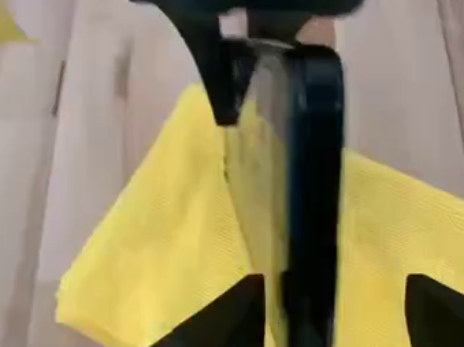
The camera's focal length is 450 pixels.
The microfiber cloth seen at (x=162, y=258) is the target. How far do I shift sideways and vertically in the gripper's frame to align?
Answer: Left 8.3 centimeters and down 4.5 centimeters.
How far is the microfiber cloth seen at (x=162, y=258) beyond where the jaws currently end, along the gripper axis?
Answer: 11.4 centimeters.
